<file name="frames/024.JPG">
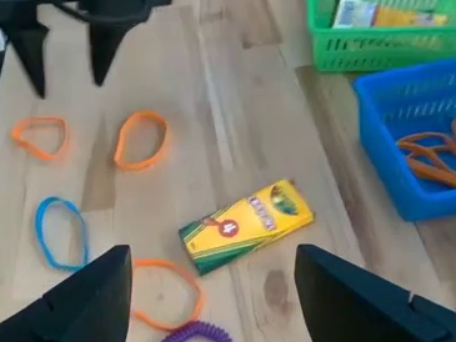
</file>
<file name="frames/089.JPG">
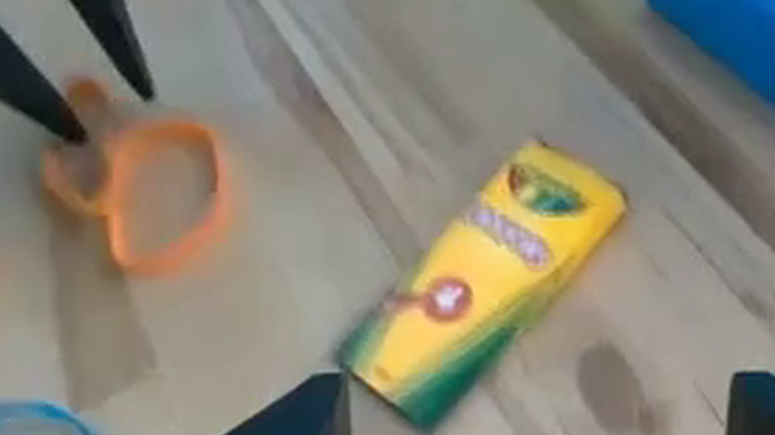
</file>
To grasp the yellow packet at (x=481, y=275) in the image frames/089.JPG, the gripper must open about 3.9 centimeters.
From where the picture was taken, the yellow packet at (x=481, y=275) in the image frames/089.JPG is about 27.9 centimeters away.
